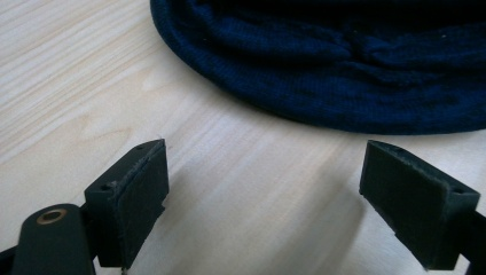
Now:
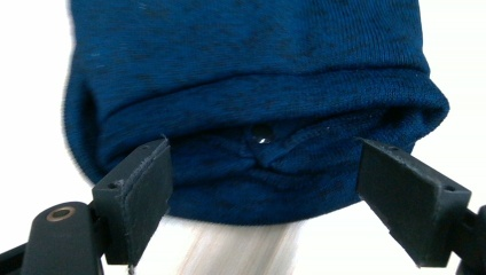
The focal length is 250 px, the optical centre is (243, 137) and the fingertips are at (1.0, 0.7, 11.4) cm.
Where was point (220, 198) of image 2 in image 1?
[301, 87]
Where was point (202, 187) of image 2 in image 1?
[282, 72]
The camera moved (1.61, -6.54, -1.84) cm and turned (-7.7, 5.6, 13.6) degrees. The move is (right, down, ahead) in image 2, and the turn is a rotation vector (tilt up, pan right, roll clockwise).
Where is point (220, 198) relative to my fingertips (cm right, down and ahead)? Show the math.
Match in image 1: (301, 87)
Lens distortion: small
Corrected for the turn = (301, 87) rotated by (7.7, -5.6, -13.6) degrees = (260, 42)
Disparity in y = 42 - 198 = -156 px
Pixels from centre = 42 - 137 = -95 px
Depth = (focal length · move down - pixels from centre · move ahead) / disparity = (250 · (-6.54) - (-95) · (-1.84)) / (-156) = (-1635 - 174.8) / (-156) = -1809.8 / (-156) = 11.6 cm
Right of the camera = (x - centre x) · depth / focal length = (220 - 243) · 11.6 / 250 = -1.1 cm
Down from the camera = (y - centre y) · depth / focal length = (198 - 137) · 11.6 / 250 = 2.8 cm
From the fingertips = (right, down, depth) - fingertips = (-1.1, 2.8, 11.6) - (1.0, 0.7, 11.4) = (-2.1, 2.1, 0.2) cm
Between the fingers? no
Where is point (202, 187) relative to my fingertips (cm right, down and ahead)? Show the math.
Match in image 1: (282, 72)
Lens distortion: small
Corrected for the turn = (282, 72) rotated by (7.7, -5.6, -13.6) degrees = (238, 31)
Disparity in y = 31 - 187 = -156 px
Pixels from centre = 31 - 137 = -106 px
Depth = (focal length · move down - pixels from centre · move ahead) / disparity = (250 · (-6.54) - (-106) · (-1.84)) / (-156) = (-1635 - 195.04) / (-156) = -1830.04 / (-156) = 11.7 cm
Right of the camera = (x - centre x) · depth / focal length = (202 - 243) · 11.7 / 250 = -1.9 cm
Down from the camera = (y - centre y) · depth / focal length = (187 - 137) · 11.7 / 250 = 2.3 cm
From the fingertips = (right, down, depth) - fingertips = (-1.9, 2.3, 11.7) - (1.0, 0.7, 11.4) = (-2.9, 1.6, 0.3) cm
Between the fingers? maybe
